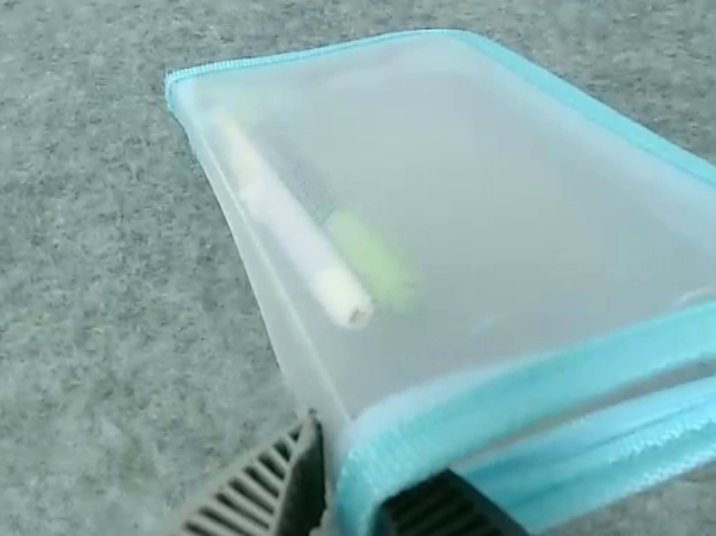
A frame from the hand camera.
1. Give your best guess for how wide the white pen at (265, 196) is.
1.4 cm, roughly.
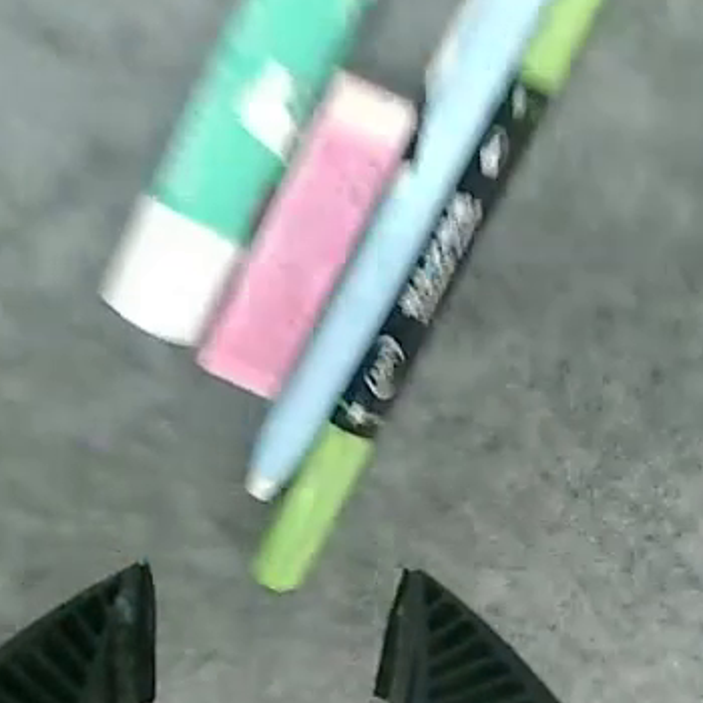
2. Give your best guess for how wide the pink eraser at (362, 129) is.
1.8 cm, roughly.
